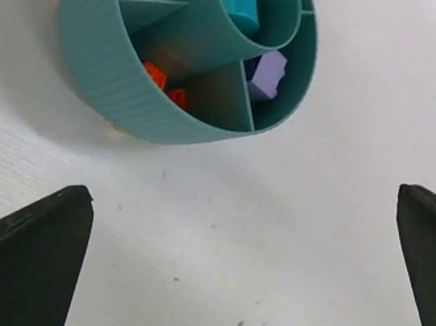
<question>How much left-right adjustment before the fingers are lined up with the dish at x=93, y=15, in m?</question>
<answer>0.080 m left</answer>
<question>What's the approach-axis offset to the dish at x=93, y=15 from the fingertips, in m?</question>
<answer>about 0.135 m</answer>
